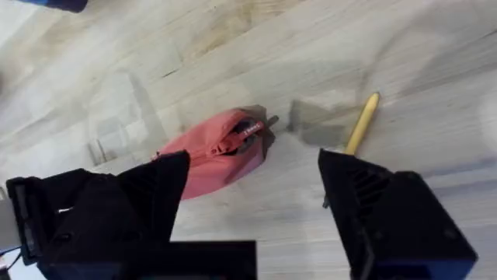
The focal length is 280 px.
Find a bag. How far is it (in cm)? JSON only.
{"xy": [221, 143], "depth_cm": 30.8}
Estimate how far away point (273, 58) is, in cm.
34.9
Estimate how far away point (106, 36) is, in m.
0.47
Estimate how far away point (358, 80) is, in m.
0.31
